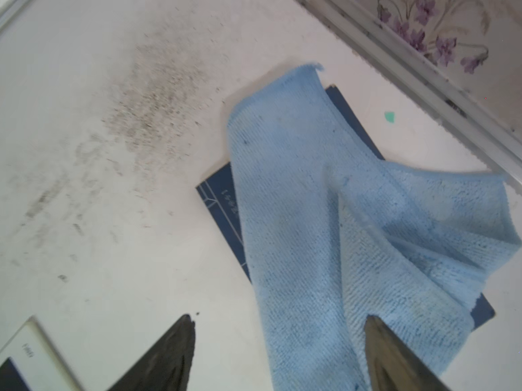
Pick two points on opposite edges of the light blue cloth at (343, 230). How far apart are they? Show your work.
Actual size ≈ 19.7 cm
Opposite edges: (246, 252), (505, 196)
Size in the image = √((505 − 246)² + (252 − 196)²) = 265 px
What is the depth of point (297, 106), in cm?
17.9
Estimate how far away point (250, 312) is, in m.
0.174
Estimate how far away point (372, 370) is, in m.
0.090
